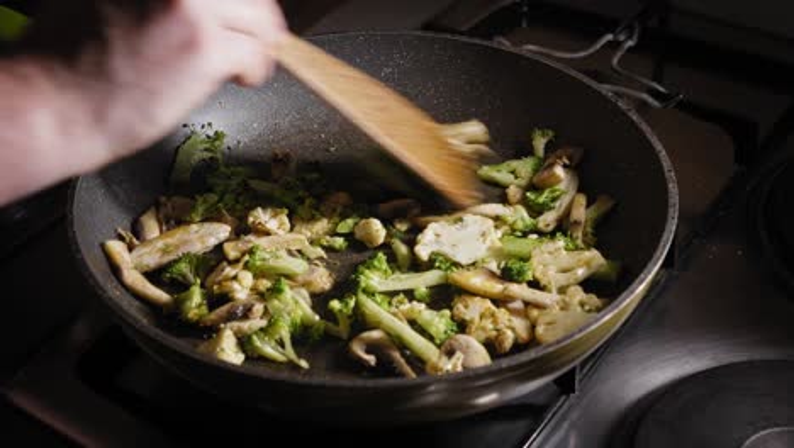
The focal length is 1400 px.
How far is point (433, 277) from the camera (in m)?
0.644
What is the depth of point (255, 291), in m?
0.642
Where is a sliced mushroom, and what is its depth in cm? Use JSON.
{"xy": [499, 287], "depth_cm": 62.9}
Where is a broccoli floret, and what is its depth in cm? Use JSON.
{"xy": [392, 280], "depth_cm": 64.2}
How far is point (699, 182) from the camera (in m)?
0.702
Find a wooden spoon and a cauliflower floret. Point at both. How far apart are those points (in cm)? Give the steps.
Wooden spoon: at (385, 119), depth ≈ 64.5 cm
Cauliflower floret: at (458, 240), depth ≈ 65.5 cm
Difference in the image plane ≈ 6.5 cm
Depth difference = 65.5 − 64.5 = 1.0 cm
Total distance = √(difference in the image plane² + depth difference²) = √(6.5² + 1.0²) = 6.6 cm
